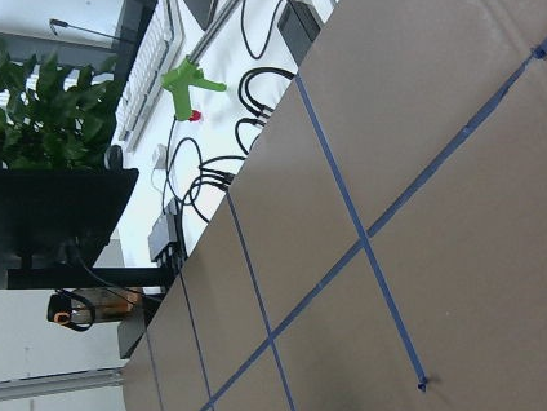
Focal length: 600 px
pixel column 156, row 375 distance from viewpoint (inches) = 47.0
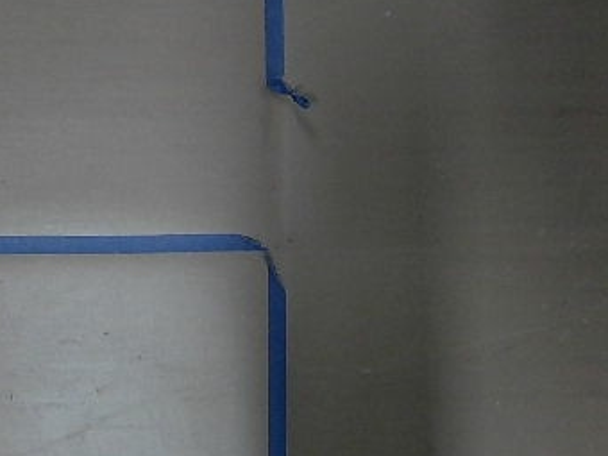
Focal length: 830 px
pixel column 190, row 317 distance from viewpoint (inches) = 18.4
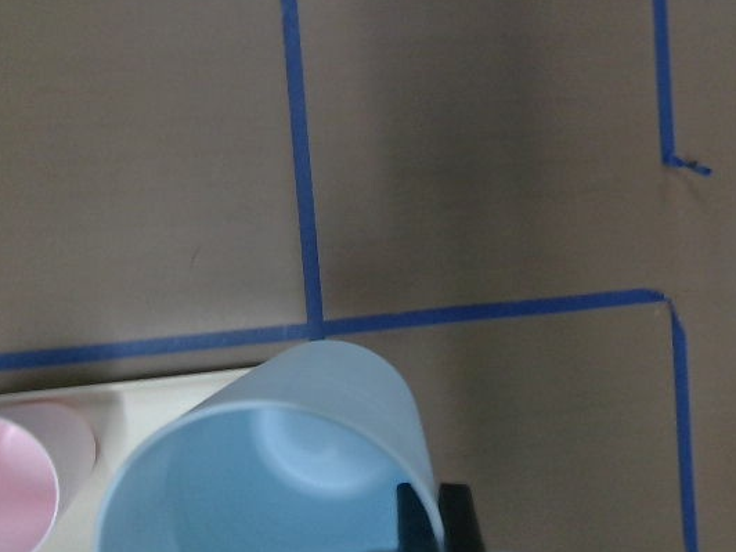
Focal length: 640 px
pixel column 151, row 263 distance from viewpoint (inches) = 15.6
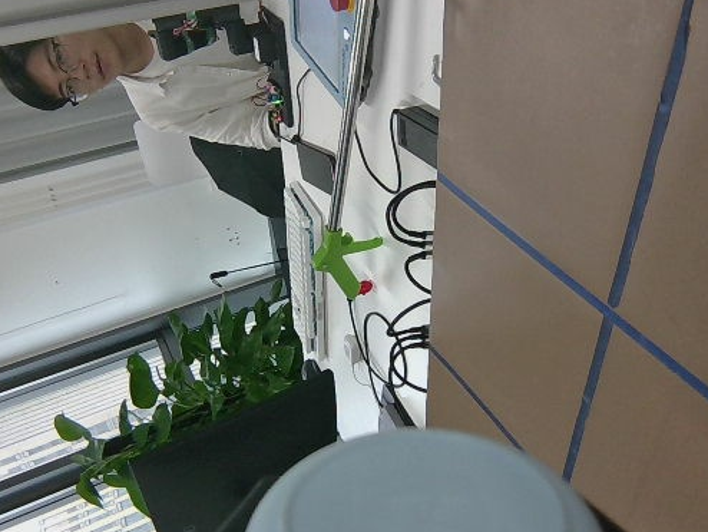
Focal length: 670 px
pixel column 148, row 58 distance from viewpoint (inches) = 59.5
